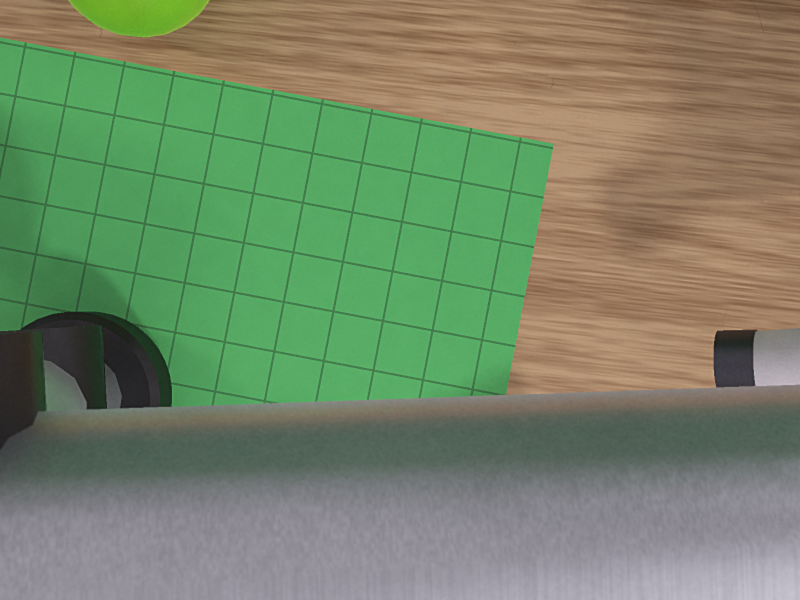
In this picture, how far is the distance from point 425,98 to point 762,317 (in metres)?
0.214

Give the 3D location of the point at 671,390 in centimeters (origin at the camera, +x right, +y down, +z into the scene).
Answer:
(4.3, 1.4, 16.0)

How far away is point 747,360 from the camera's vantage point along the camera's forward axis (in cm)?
44.3

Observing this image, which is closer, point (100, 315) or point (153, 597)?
point (153, 597)

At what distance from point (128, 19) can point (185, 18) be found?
0.029m

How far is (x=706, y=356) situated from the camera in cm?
53.4

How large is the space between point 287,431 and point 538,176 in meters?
0.414

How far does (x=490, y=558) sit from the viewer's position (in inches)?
5.10

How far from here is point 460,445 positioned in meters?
0.139

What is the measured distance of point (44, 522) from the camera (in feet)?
0.407

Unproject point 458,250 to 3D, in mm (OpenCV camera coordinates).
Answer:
(31, -26, 534)

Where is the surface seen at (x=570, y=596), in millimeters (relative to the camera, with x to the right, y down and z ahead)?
(22, 39, 131)

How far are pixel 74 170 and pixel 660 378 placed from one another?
0.331 meters

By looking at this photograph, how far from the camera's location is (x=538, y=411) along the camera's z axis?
148 mm

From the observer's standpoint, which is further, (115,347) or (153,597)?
(115,347)

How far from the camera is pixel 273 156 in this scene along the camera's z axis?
53.4cm

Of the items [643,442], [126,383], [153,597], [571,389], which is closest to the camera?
[153,597]

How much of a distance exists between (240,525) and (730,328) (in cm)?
45.2

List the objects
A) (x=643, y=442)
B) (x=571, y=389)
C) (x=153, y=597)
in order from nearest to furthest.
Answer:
(x=153, y=597)
(x=643, y=442)
(x=571, y=389)

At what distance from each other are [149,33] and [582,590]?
0.430m

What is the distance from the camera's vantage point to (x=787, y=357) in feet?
1.429

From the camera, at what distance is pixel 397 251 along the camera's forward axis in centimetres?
53.4

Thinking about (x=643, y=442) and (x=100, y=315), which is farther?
(x=100, y=315)
